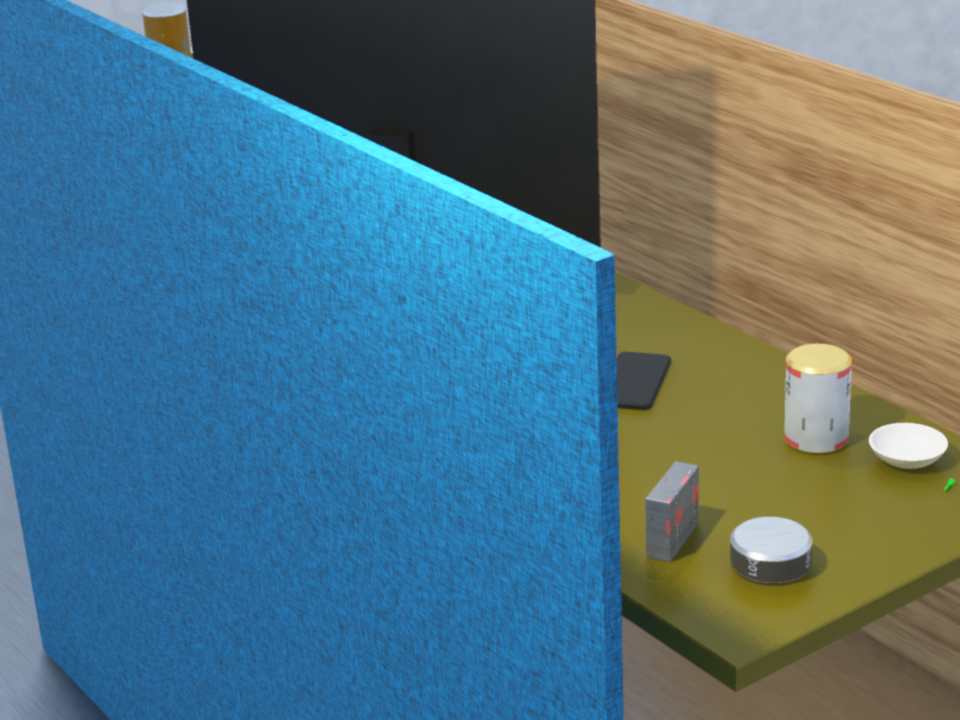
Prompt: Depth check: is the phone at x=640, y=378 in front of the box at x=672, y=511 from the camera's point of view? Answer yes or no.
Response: no

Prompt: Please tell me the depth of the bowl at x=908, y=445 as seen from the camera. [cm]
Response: 228 cm

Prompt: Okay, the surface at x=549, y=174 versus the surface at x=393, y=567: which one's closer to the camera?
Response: the surface at x=393, y=567

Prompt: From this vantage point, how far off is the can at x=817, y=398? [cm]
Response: 225 cm

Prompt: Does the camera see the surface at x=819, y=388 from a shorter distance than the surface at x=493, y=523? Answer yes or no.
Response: no

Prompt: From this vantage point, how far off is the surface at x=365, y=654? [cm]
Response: 220 cm

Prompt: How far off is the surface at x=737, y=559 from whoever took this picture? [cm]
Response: 205 cm

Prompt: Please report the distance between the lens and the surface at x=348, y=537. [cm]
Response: 214 cm

